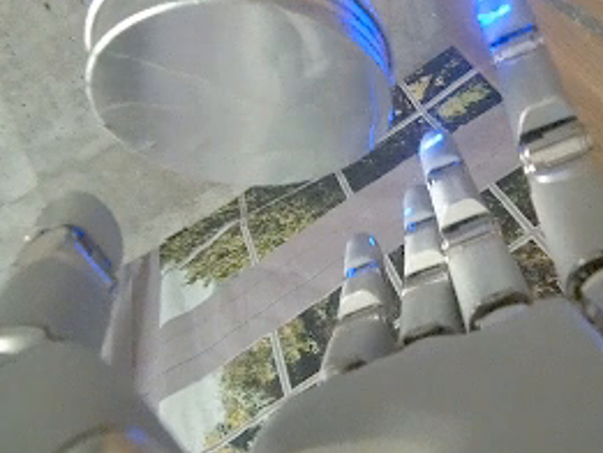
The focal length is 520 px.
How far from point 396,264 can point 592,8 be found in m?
0.41

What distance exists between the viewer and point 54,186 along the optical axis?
105.6cm

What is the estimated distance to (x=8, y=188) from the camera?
1.04 metres

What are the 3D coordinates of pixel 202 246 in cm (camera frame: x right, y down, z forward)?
(-17.4, 3.2, 103.1)

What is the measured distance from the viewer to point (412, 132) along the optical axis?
35.96 inches

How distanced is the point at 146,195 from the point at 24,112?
0.24 m

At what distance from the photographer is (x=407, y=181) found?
84.6 cm

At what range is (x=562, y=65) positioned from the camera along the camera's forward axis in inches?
22.44

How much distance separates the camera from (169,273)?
1.03 metres

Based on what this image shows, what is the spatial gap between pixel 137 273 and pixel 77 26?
420 mm

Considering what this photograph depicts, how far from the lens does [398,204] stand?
32.41 inches

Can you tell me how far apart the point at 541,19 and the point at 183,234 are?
0.77m

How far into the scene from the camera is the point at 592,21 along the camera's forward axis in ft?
1.53

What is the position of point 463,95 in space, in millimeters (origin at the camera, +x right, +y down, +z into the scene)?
(299, -221, 903)

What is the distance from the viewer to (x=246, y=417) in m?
0.73

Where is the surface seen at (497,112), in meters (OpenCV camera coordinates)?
(0.339, -0.181, 0.837)
